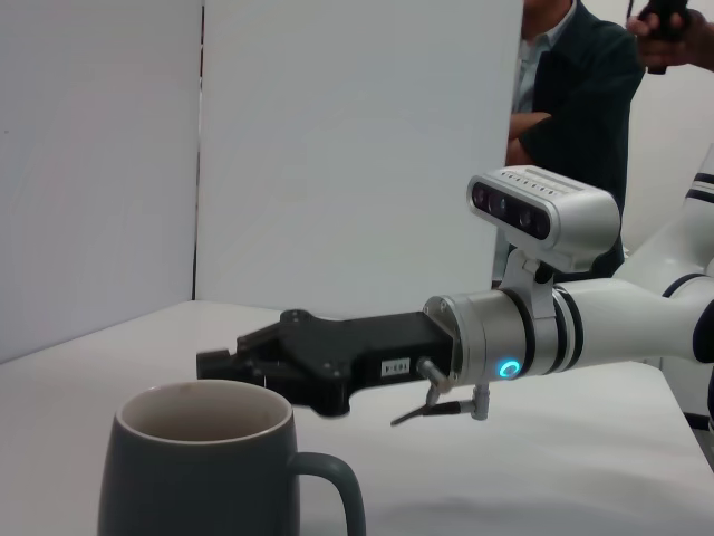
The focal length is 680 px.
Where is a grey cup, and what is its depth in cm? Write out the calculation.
Location: (204, 460)
Endpoints: (106, 457), (336, 457)
Apparent size = 336 - 106 = 230 px
Real size ~ 10.1 cm
Depth = focal length * real size / apparent size = 680 * 10.1 / 230 = 29.9 cm
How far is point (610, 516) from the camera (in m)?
0.42
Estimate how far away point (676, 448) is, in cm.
54.2
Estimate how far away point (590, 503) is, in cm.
44.1
